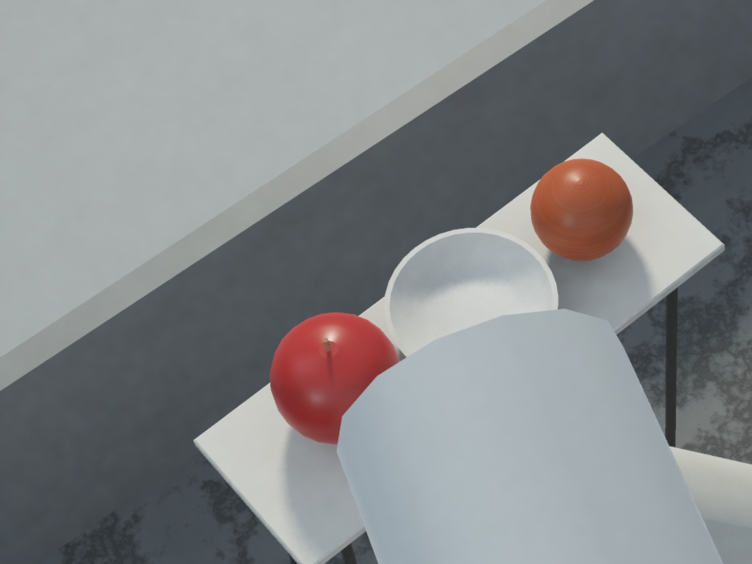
Is the camera more than 0.6 meters away from the ball located at (x=581, y=209)? Answer yes or no.

yes

How far away from the viewer does the point at (x=170, y=413) sit (metres)?

1.50

Guess how far the bowl located at (x=464, y=285) is from the lens. I need it in metres.

1.26

